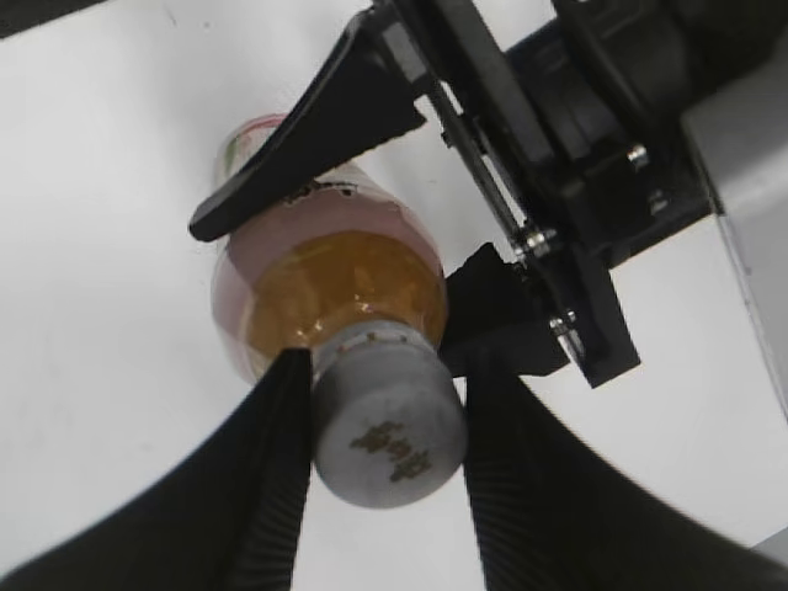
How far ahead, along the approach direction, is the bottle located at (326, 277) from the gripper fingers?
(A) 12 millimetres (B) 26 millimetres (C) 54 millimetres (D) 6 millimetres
(B) 26 millimetres
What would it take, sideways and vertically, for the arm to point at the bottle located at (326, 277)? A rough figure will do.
14 millimetres to the left / 15 millimetres up.
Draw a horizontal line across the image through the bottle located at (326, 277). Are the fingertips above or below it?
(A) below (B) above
(A) below
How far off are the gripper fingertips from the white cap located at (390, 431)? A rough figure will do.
15 millimetres.
